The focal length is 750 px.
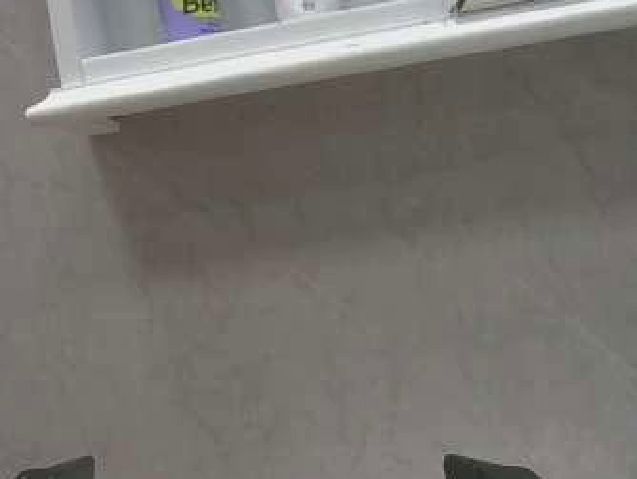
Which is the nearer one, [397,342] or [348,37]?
[348,37]

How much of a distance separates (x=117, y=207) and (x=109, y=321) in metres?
0.10

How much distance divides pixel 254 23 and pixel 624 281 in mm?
361

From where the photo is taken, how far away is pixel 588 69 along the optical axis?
2.013 ft

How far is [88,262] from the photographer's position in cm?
63.3

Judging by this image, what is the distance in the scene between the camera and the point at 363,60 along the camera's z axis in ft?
1.66

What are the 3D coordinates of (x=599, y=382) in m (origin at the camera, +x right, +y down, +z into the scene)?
(0.227, 0.118, 0.630)

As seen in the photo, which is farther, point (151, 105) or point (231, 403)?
point (231, 403)

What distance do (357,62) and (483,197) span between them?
178mm

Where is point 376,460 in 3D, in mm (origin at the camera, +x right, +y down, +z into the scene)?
(49, 190, 638)

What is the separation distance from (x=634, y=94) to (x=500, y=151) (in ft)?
0.35

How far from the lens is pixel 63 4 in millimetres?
518

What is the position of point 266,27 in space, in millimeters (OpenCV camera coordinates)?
(-37, -143, 520)

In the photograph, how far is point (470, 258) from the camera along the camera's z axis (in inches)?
24.60

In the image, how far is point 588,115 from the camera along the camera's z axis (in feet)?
2.02

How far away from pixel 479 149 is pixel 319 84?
13.8 centimetres

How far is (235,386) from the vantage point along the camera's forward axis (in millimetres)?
637

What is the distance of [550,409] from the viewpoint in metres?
0.63

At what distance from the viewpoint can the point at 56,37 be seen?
19.90 inches

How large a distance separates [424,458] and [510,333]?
12.8 cm

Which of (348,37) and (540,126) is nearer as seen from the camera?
(348,37)
